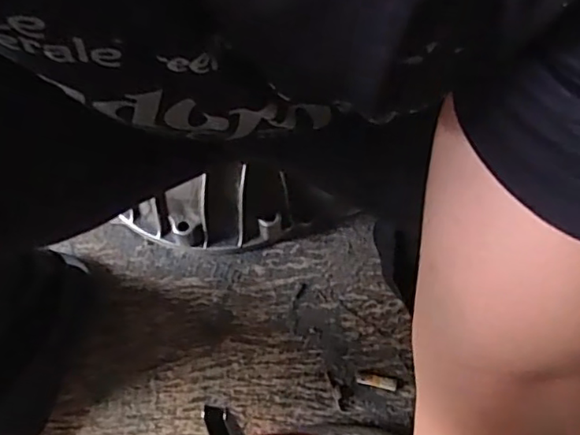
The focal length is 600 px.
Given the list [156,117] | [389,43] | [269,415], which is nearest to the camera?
[389,43]

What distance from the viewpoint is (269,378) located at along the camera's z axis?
61.1cm

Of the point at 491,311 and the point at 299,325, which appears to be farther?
the point at 299,325

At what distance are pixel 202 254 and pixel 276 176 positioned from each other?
0.13 m

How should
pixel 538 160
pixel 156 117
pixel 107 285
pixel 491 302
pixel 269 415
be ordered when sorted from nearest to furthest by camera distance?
pixel 538 160 < pixel 491 302 < pixel 156 117 < pixel 269 415 < pixel 107 285

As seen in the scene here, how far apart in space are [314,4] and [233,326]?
50.7 centimetres

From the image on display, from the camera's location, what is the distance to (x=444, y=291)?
266 millimetres

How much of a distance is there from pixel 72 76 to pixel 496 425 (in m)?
0.25

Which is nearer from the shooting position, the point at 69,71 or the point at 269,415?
the point at 69,71

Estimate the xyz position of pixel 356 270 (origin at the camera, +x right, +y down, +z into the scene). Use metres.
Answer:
(0.075, 0.060, 0.672)

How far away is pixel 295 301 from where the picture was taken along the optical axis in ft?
2.14

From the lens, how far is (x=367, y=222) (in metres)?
0.69

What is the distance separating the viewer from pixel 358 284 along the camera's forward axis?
26.10 inches

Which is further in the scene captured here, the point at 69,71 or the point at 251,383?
the point at 251,383

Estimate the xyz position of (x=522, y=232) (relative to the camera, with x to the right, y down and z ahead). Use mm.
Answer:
(89, 6, 228)

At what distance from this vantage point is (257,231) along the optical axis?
2.181 ft

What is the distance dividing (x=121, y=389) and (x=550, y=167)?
1.674 feet

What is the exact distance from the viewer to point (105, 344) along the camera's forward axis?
0.64 meters

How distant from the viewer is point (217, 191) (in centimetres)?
61.9

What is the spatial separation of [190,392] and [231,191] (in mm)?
210

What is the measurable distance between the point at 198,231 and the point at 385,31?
1.660 feet

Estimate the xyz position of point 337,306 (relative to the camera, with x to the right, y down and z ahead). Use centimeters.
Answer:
(5.2, 9.8, 65.0)

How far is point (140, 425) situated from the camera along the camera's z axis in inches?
23.09
